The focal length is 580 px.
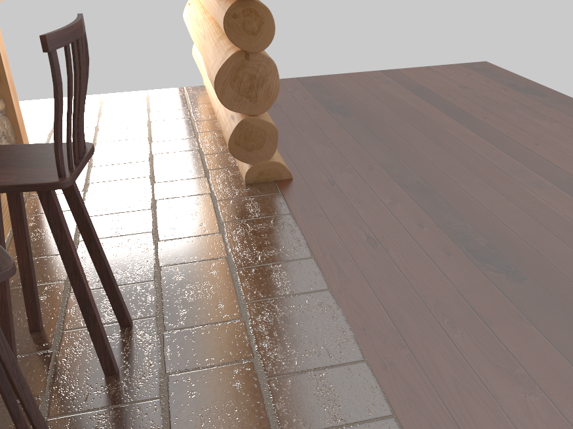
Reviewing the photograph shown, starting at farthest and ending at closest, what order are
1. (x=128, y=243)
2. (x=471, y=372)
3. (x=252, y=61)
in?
(x=252, y=61), (x=128, y=243), (x=471, y=372)

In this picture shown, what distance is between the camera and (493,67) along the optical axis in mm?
6512

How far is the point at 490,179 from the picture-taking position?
3.86 m

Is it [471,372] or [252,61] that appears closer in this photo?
[471,372]

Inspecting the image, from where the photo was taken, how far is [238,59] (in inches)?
139

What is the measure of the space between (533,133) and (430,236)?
1957 millimetres

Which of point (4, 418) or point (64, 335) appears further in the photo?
point (64, 335)

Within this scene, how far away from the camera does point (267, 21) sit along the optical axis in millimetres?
3415

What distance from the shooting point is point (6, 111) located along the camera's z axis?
391cm

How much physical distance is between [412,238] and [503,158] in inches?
55.2

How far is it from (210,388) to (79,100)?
1.16 metres

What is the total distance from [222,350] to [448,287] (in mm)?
1123

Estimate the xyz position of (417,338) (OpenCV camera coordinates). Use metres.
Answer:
(0.56, 0.53, 2.46)

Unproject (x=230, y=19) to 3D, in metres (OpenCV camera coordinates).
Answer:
(-0.32, -1.13, 3.36)

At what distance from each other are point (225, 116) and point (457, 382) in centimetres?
249

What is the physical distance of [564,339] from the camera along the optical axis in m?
2.42

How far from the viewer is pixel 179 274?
9.68 ft

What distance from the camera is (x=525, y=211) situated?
3441 millimetres

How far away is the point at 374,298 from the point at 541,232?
116cm

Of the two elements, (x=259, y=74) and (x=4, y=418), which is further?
(x=259, y=74)

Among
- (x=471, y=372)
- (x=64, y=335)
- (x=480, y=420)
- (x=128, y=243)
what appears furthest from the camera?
(x=128, y=243)

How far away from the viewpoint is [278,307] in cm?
268

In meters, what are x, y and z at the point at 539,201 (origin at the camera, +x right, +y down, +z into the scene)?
(1.55, -0.08, 3.56)
